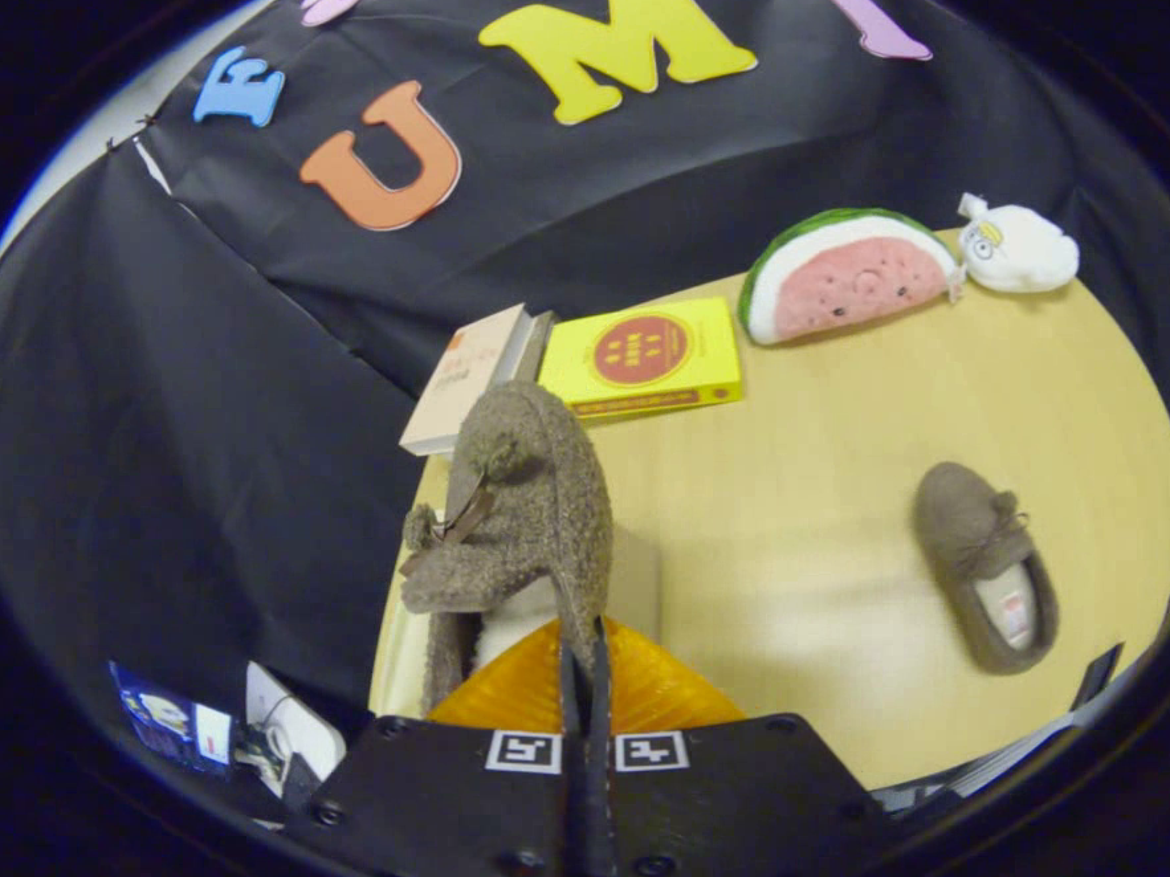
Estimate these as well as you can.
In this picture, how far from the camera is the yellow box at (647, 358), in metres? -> approximately 0.529 m
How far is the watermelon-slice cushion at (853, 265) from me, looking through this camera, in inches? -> approximately 15.4 in
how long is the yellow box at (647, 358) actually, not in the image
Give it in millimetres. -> approximately 262 mm
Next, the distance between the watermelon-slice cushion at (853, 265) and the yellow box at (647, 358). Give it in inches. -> approximately 11.6 in
